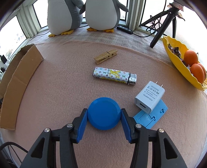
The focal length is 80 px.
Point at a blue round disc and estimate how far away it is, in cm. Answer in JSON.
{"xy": [104, 115], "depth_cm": 10.8}
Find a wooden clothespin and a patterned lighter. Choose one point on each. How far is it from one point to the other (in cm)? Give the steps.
Wooden clothespin: pixel (106, 56), depth ≈ 16.2 cm
Patterned lighter: pixel (114, 76), depth ≈ 14.1 cm
Difference in the image plane ≈ 5.0 cm
Depth difference = 16.2 - 14.1 = 2.1 cm
Distance = √(difference in the image plane² + depth difference²) = √(5.0² + 2.1²) = 5.4 cm
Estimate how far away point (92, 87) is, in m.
0.14
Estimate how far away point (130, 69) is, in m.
0.16
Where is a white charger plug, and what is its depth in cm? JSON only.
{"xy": [150, 97], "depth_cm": 10.7}
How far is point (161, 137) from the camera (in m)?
0.05
